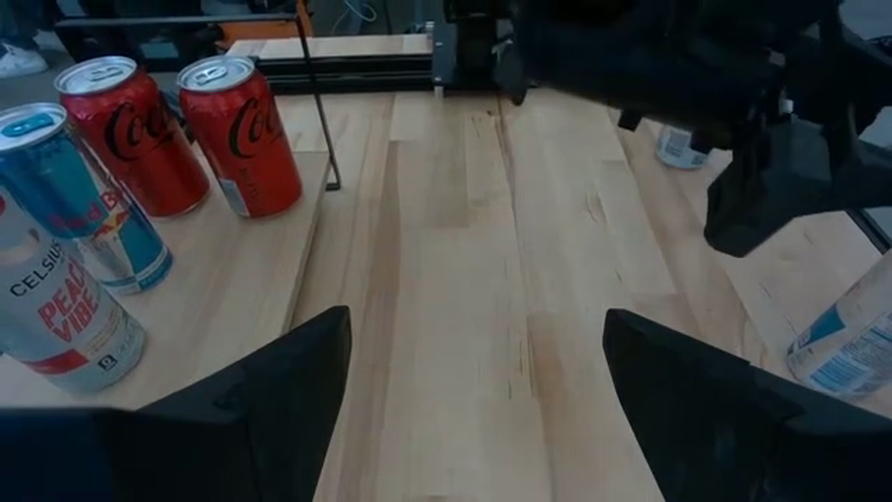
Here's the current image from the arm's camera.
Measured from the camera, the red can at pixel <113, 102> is 13 in away.
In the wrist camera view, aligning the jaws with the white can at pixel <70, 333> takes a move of 9 in left and 3 in down.
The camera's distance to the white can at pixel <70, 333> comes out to 10 in.
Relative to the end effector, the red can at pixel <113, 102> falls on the left.
